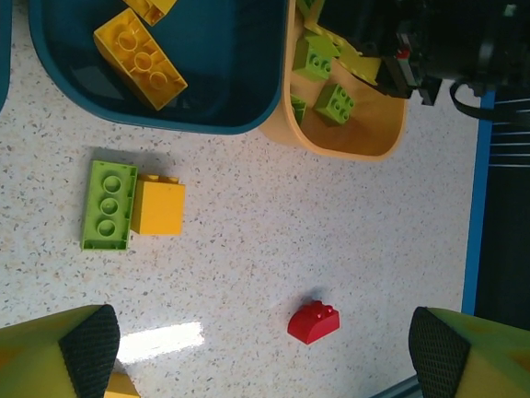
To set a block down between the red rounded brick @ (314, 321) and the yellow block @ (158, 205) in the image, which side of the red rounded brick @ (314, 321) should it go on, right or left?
left
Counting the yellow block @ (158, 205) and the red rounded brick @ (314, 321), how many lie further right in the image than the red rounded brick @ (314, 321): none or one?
none
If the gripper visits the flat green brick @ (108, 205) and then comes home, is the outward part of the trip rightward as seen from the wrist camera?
no
